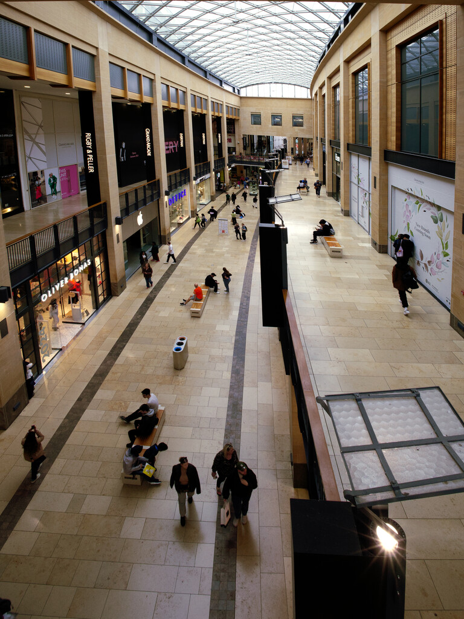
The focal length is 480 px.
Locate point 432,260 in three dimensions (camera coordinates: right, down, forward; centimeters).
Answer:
(653, -158, 1556)

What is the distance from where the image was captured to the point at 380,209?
21094 millimetres

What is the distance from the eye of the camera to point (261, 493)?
9023 millimetres

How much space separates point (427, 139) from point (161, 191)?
18411mm

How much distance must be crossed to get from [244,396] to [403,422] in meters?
8.46

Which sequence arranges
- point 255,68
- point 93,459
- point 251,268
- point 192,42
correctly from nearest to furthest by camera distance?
point 93,459 < point 251,268 < point 192,42 < point 255,68

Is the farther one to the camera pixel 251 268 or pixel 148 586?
pixel 251 268

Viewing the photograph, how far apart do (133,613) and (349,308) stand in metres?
9.95

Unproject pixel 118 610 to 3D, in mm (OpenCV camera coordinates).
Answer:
(-1630, 4326, 6895)

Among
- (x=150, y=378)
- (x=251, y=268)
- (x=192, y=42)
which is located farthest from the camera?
(x=192, y=42)

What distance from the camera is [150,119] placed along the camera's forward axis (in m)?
28.9

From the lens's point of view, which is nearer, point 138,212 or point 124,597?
point 124,597

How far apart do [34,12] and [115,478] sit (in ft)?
44.7

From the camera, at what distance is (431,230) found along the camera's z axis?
1562cm

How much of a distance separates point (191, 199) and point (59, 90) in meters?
21.0

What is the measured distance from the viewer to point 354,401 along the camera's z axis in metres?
4.80

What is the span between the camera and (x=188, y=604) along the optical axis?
22.9 feet

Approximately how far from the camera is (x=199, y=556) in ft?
25.7

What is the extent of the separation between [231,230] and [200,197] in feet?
45.8

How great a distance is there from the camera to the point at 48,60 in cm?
1552

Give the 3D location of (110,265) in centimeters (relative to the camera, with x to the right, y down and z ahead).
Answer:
(-540, -195, 2134)

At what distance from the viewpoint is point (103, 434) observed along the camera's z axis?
11414 millimetres

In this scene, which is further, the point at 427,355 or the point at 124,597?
the point at 427,355
